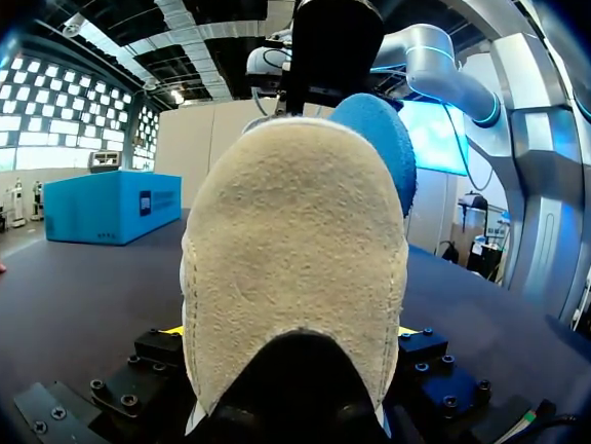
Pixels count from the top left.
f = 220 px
depth check: the spot at pixel [433, 225] vs the spot at pixel [232, 287], which is farther
Use a full sentence. Of the spot at pixel [433, 225] and the spot at pixel [232, 287], the one farther from the camera is the spot at pixel [433, 225].
Tell me the distance from the camera to the spot at pixel [191, 63]. Use a full sentence. Seen from the camera, the spot at pixel [191, 63] lies at a depth of 3.8 metres.
Let me check the distance from the spot at pixel [191, 63] to the spot at pixel [199, 163]. Reply in plain English. Straight-line distance, the spot at pixel [191, 63] to the spot at pixel [199, 163]: 3.9 metres.
Compute the norm of the vector from the spot at pixel [232, 287] to the spot at pixel [333, 95]. Use a full sentence. The distance separating the spot at pixel [232, 287] and the spot at pixel [333, 95] is roughly 0.2 metres.
Which is nearest the camera out of the spot at pixel [333, 95] and the spot at pixel [199, 163]? Use a full sentence. In the depth comparison of the spot at pixel [333, 95] and the spot at pixel [199, 163], the closer one is the spot at pixel [333, 95].
